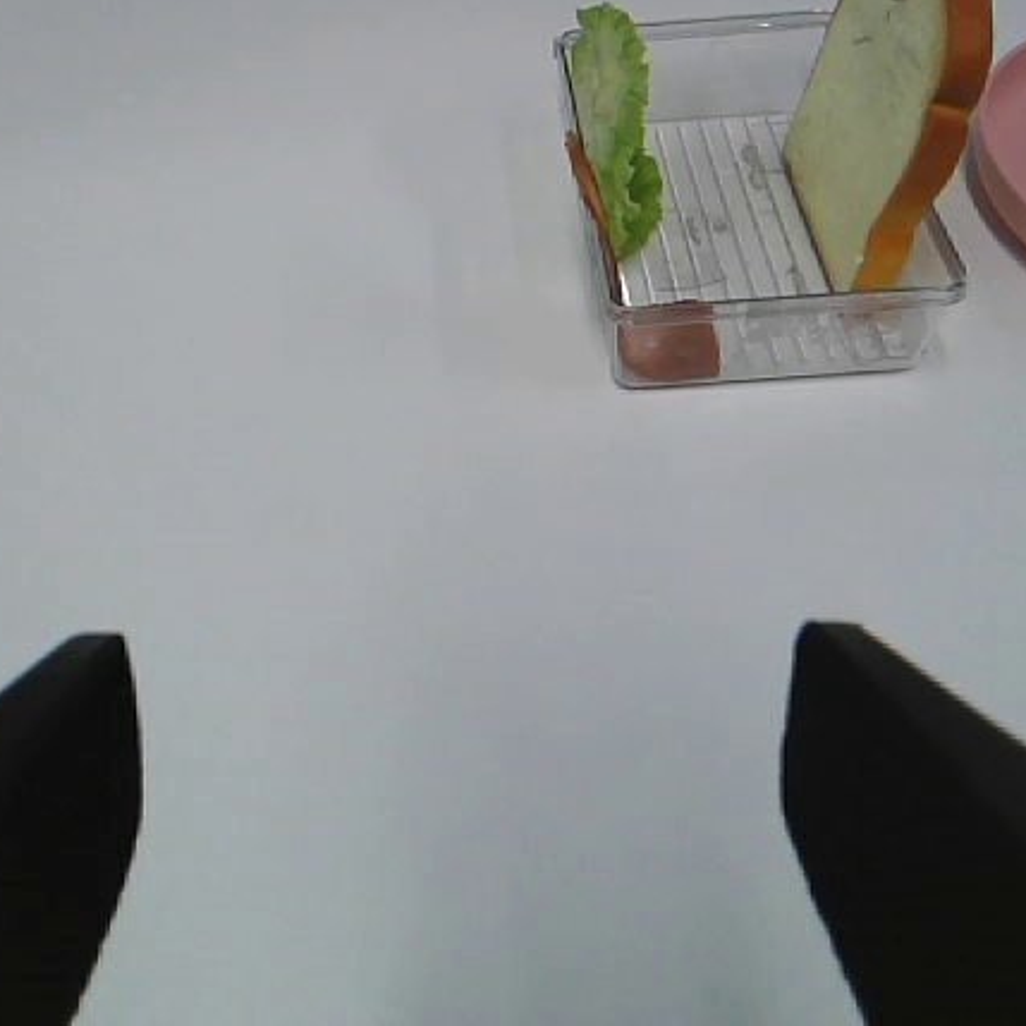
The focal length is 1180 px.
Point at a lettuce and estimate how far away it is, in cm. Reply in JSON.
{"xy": [618, 118], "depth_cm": 48.3}
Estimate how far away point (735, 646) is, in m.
0.40
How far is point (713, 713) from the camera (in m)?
0.38
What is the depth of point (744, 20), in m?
0.55
